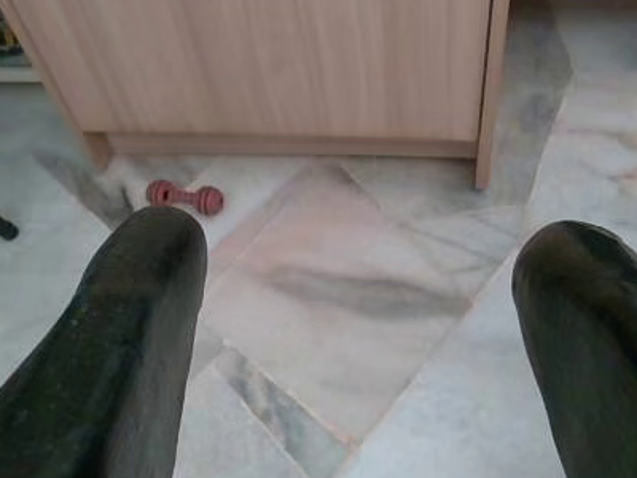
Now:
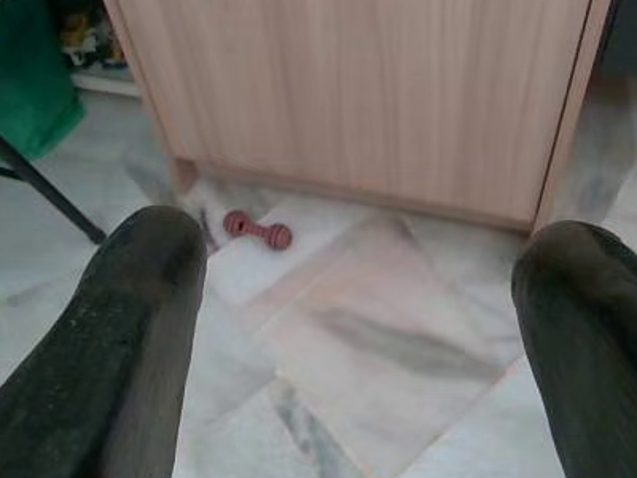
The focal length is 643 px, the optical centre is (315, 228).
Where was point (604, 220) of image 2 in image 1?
[550, 138]
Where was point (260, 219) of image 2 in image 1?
[187, 186]
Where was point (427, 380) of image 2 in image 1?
[389, 324]
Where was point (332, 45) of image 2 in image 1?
out of view
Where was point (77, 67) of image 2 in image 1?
out of view
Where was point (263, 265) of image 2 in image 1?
hidden
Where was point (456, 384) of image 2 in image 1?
[421, 324]
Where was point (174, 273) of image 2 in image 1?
on the gripper
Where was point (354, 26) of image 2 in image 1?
out of view
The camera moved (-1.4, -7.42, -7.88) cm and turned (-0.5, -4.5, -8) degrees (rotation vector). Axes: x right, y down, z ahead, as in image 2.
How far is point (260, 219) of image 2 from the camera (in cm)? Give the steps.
Match in image 1: (187, 186)
Lens distortion: small
With the camera's turn undone = (187, 186) rotated by (0.5, 4.5, 8) degrees = (246, 167)
Disparity in y = 167 - 219 = -52 px
Pixels from centre = 167 - 228 = -61 px
Depth = (focal length × move down - pixels from centre × move ahead) / disparity = (643 × (-7.42) - (-61) × (-7.88)) / (-52) = (-4771.06 - 480.68) / (-52) = -5251.74 / (-52) = 101.0 cm
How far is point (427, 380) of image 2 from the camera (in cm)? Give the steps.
Match in image 1: (389, 324)
Lens distortion: small
With the camera's turn undone = (389, 324) rotated by (0.5, 4.5, 8) degrees = (427, 332)
Disparity in y = 332 - 380 = -48 px
Pixels from centre = 332 - 228 = 104 px
Depth = (focal length × move down - pixels from centre × move ahead) / disparity = (643 × (-7.42) - 104 × (-7.88)) / (-48) = (-4771.06 - (-819.52)) / (-48) = -3951.54 / (-48) = 82.3 cm
